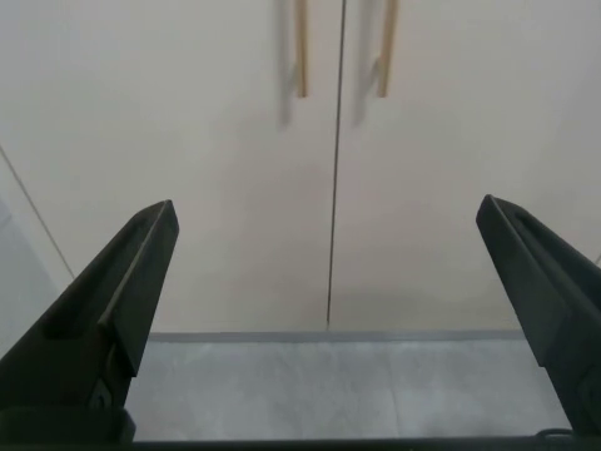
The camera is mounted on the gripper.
From where the picture was taken, the double cabinet doors at x=337, y=138 is about forty-six centimetres away.
The spot at x=289, y=98 lies at roughly forty-three centimetres from the camera.
Between the spot at x=167, y=145 and the spot at x=426, y=258, the one more in the foreground is the spot at x=167, y=145.
In this image, the depth of the spot at x=480, y=387 is roughly seventy-four centimetres.
Straight-line distance, the double cabinet doors at x=337, y=138 to the spot at x=480, y=387: fifty-seven centimetres.
